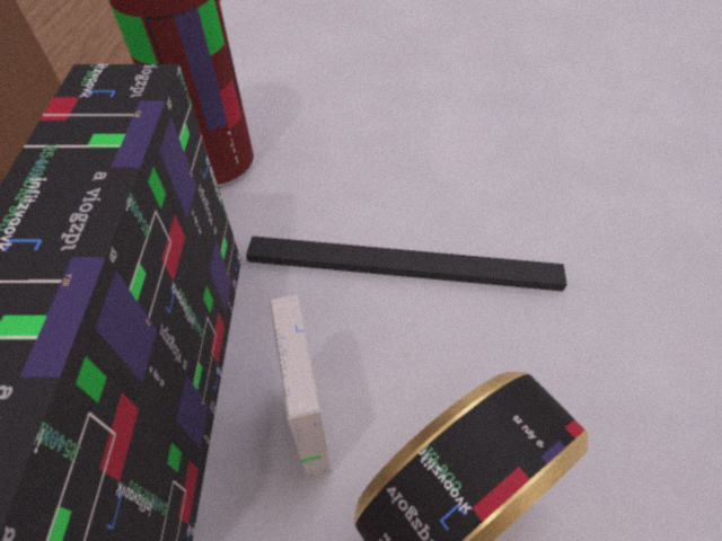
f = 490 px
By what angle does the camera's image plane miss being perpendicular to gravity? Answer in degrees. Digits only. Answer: 36
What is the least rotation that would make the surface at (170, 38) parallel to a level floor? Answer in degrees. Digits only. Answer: 90
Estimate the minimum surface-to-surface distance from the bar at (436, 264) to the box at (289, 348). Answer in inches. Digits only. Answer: 3
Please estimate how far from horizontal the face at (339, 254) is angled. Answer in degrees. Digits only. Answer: 0
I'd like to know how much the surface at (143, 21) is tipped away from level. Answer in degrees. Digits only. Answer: 90
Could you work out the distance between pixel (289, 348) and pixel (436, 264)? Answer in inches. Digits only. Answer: 5
